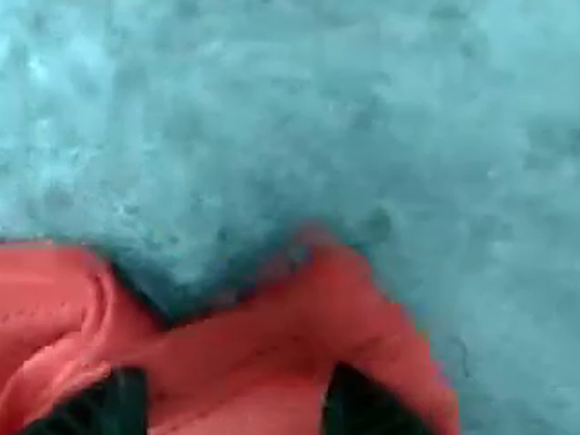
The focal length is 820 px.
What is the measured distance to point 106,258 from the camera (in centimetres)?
12.7

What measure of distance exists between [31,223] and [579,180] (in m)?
0.078

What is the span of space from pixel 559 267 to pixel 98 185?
0.068 metres

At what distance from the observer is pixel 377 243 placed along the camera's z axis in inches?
4.91

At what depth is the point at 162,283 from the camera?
0.128 metres

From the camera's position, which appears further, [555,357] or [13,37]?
[555,357]

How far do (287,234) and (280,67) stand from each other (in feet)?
0.095

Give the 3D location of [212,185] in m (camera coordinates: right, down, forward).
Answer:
(-0.011, -0.005, 0.118)

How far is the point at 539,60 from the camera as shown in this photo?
10.4 centimetres

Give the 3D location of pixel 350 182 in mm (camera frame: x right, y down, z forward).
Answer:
(8, -5, 117)

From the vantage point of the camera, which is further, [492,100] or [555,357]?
[555,357]

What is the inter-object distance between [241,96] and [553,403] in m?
0.082

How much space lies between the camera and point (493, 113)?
0.109m

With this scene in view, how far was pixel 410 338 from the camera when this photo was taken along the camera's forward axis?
0.135 meters

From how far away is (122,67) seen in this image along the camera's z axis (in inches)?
4.11

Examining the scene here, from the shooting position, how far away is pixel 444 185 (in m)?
0.117

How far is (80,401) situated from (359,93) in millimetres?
60

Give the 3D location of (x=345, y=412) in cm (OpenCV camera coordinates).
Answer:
(0.8, 2.8, 11.8)

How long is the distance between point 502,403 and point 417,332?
27mm

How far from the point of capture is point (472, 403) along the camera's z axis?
15.0 centimetres

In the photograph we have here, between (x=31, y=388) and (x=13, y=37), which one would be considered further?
(x=31, y=388)
